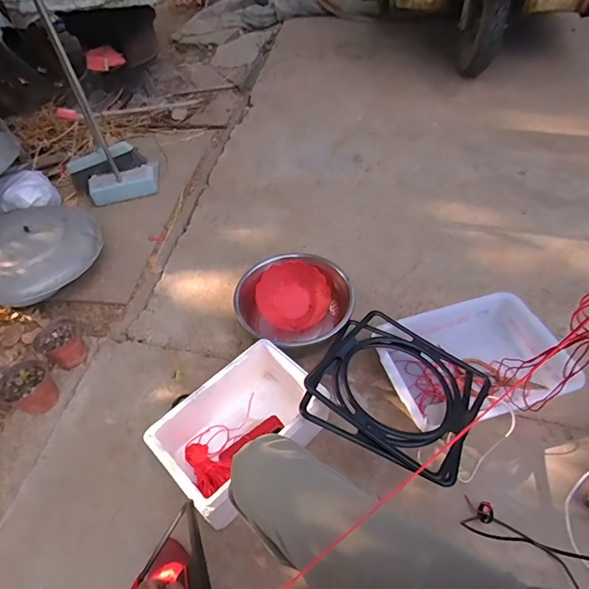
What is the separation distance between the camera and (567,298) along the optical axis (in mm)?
1159

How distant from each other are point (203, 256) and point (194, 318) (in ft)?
0.866

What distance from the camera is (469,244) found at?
1370 mm

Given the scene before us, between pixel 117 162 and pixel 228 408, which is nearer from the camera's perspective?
pixel 228 408

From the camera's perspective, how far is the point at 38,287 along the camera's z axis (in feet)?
3.967

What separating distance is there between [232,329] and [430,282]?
610 millimetres

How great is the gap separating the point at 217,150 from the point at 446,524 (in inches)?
67.08

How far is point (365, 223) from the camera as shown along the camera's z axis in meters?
1.495

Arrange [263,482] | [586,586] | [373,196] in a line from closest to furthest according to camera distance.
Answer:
[263,482] < [586,586] < [373,196]

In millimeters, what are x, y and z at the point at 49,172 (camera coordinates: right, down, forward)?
(-1105, -548, 1853)

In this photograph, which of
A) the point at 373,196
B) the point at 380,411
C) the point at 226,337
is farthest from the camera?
the point at 373,196

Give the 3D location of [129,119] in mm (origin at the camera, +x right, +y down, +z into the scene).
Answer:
(-830, -878, 2069)

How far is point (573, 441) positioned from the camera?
3.062 ft

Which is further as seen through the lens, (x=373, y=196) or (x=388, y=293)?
(x=373, y=196)

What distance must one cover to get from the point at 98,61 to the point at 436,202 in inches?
69.14

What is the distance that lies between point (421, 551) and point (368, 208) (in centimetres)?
128.0

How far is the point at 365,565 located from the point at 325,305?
81.4cm

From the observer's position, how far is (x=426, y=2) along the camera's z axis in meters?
2.165

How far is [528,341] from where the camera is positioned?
3.514ft

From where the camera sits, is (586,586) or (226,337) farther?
(226,337)

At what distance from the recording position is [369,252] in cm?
136.4

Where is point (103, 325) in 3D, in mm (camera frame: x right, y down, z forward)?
(-590, 95, 1267)

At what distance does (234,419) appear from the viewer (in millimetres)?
993
